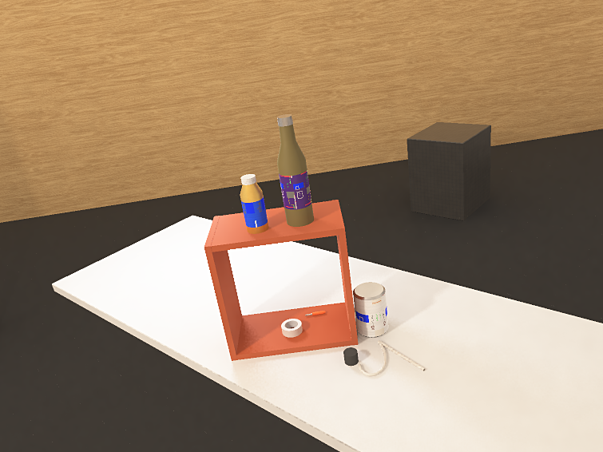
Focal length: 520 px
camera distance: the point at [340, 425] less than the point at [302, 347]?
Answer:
Yep.
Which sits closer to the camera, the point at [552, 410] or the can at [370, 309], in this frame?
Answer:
point at [552, 410]
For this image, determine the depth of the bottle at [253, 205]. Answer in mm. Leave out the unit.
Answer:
1087
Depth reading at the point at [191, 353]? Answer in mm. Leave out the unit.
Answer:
1257
